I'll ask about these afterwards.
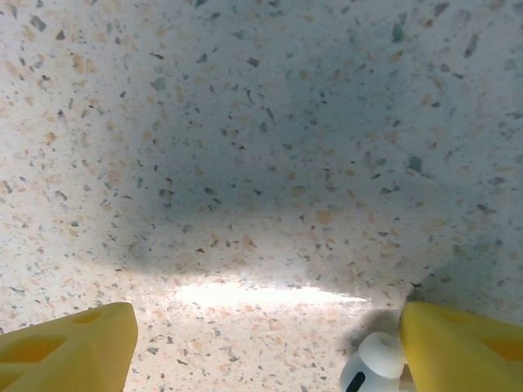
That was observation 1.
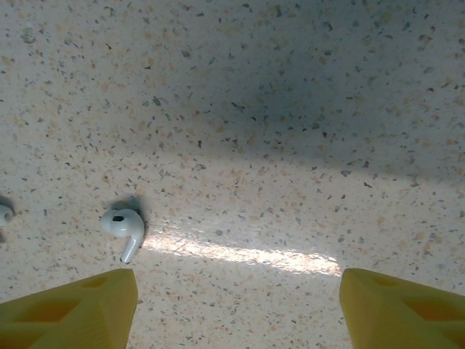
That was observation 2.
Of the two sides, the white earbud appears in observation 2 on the left.
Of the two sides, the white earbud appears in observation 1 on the right.
